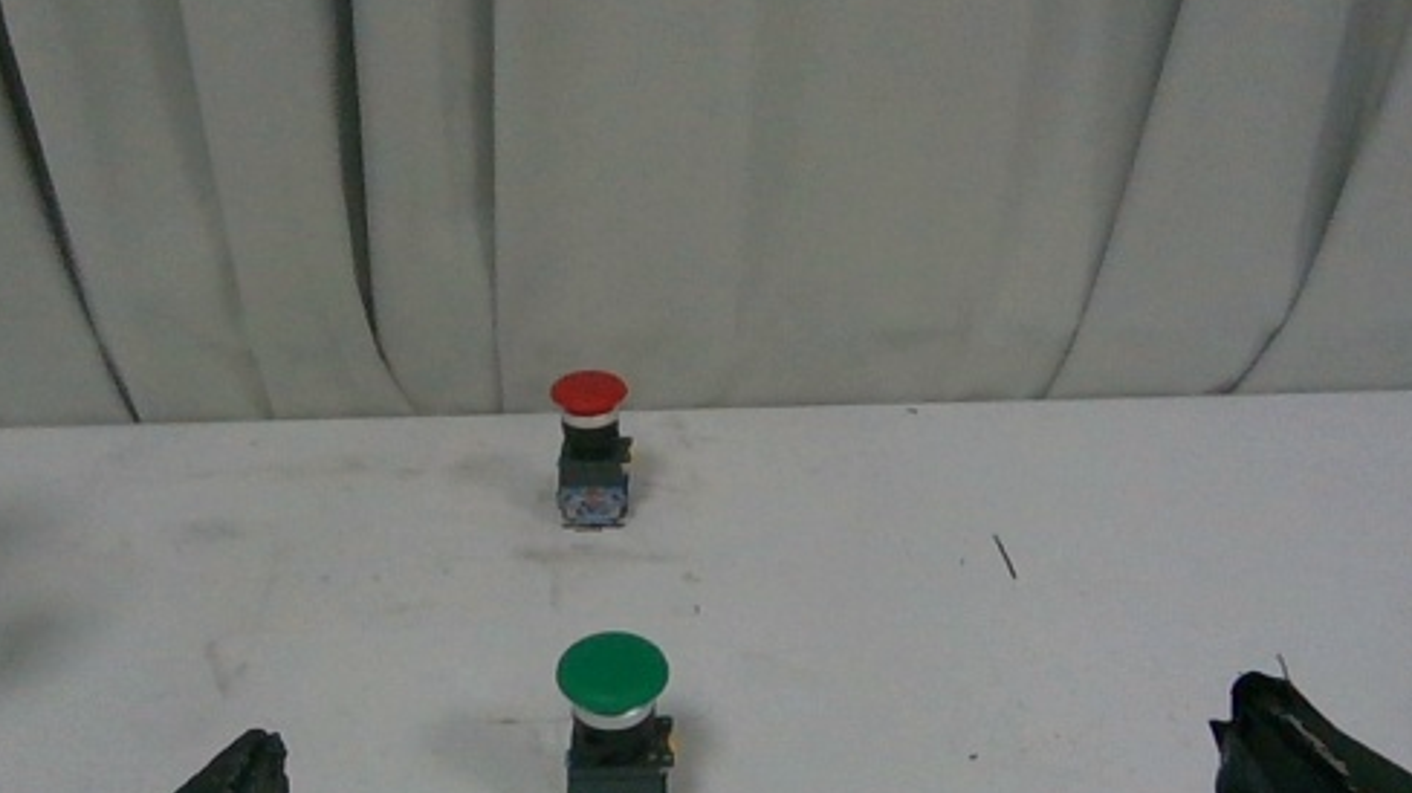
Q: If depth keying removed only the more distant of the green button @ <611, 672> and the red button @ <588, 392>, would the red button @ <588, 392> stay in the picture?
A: no
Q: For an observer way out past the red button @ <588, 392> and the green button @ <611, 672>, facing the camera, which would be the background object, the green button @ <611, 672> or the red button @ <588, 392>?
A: the green button
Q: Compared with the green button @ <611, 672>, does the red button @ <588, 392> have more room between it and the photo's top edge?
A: no
